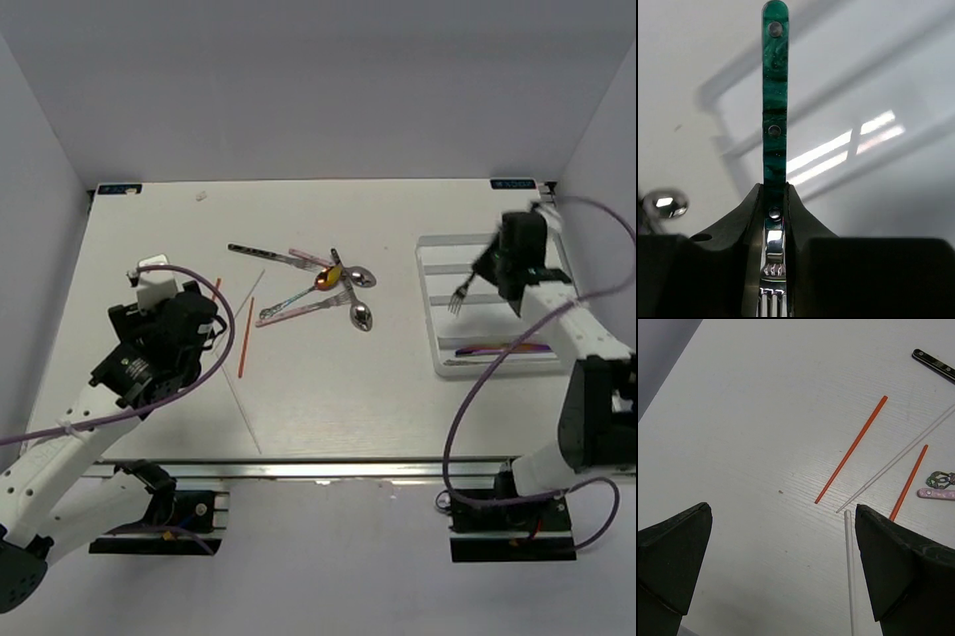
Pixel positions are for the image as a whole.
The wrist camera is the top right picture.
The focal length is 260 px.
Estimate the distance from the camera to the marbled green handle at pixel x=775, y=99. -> 0.110 m
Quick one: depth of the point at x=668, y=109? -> 0.347 m
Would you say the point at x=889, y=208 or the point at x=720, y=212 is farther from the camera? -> the point at x=720, y=212
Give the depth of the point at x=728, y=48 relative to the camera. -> 0.315 m
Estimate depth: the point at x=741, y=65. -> 0.304 m
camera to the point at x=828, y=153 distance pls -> 0.269 m
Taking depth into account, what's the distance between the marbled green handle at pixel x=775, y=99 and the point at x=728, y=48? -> 0.245 m
